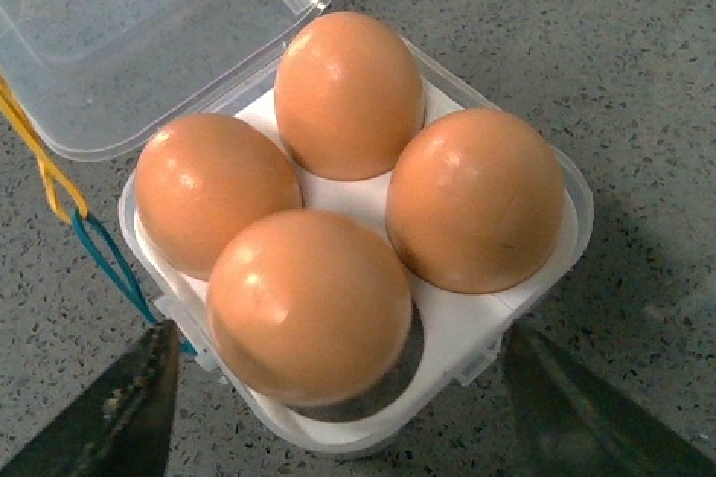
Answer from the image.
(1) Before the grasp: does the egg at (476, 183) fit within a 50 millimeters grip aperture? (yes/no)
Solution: Yes
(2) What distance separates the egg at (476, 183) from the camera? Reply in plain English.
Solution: Seen from the camera, the egg at (476, 183) lies at a depth of 133 millimeters.
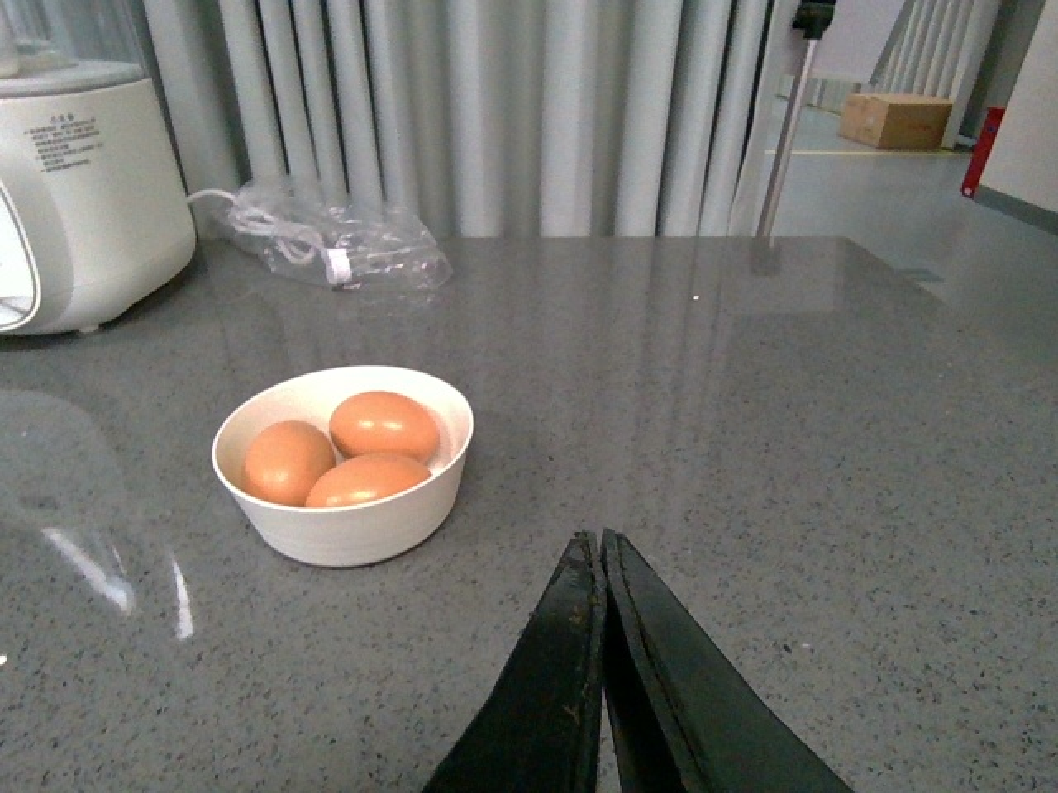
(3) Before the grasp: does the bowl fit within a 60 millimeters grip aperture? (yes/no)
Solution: No
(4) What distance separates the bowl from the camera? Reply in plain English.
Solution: Seen from the camera, the bowl lies at a depth of 279 millimeters.
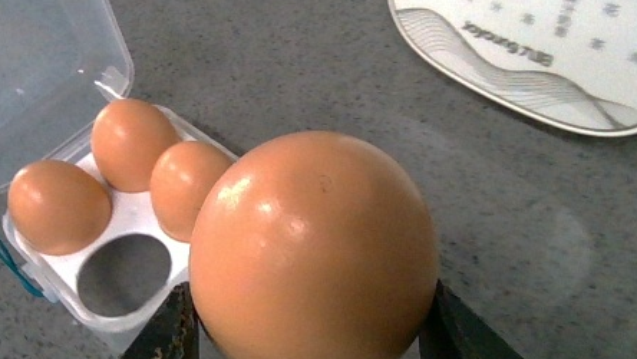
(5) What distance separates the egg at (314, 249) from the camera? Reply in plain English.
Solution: Seen from the camera, the egg at (314, 249) lies at a depth of 81 millimeters.
